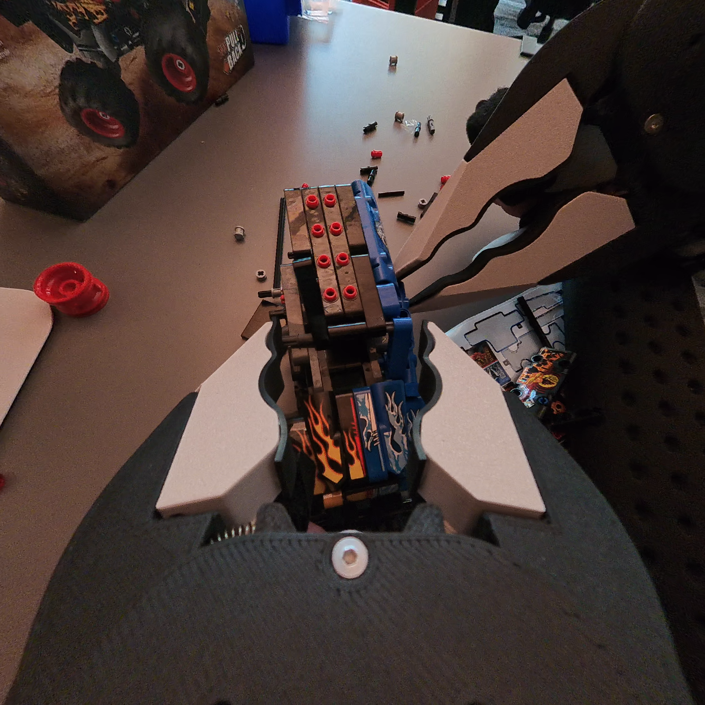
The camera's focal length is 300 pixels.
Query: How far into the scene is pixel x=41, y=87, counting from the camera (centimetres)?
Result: 17.8 centimetres
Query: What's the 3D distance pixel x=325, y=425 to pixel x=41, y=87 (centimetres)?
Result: 26.5 centimetres
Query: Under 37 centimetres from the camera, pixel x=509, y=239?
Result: yes
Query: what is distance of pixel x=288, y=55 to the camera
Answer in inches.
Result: 13.4 inches
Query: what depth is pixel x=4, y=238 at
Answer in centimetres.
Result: 21.9 centimetres
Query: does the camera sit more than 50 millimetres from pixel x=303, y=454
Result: yes
